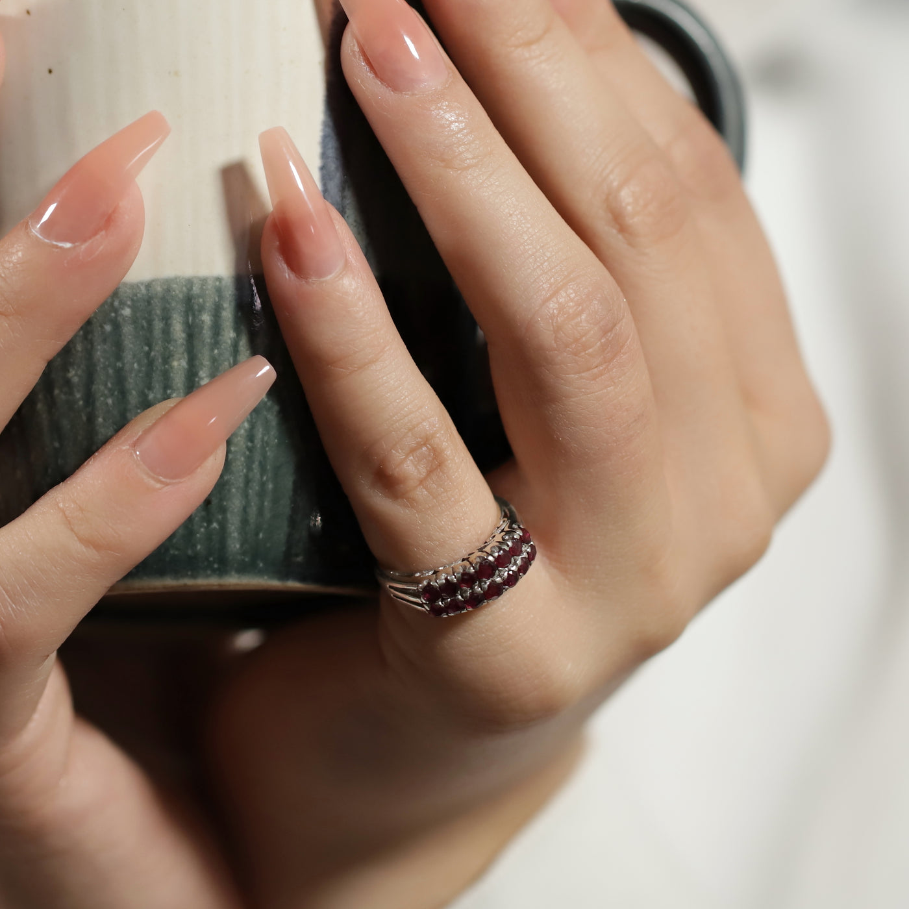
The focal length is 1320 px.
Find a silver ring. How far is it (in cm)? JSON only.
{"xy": [468, 572], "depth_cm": 17.0}
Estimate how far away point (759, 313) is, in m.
0.24
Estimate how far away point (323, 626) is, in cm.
21.2
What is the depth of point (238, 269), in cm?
15.0
